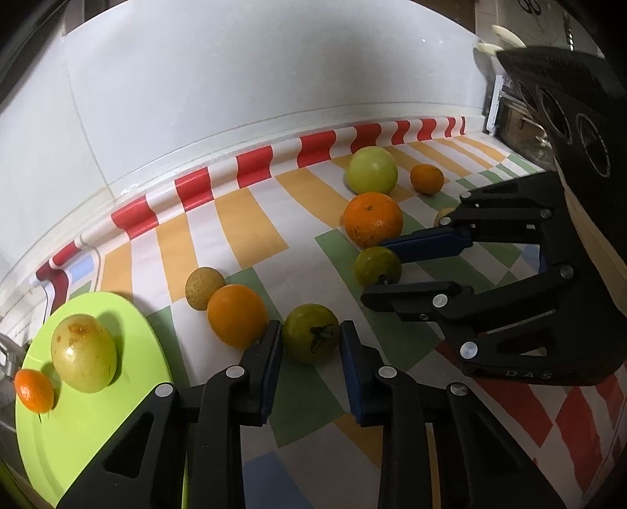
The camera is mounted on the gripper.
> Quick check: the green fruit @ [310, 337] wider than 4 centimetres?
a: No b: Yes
a
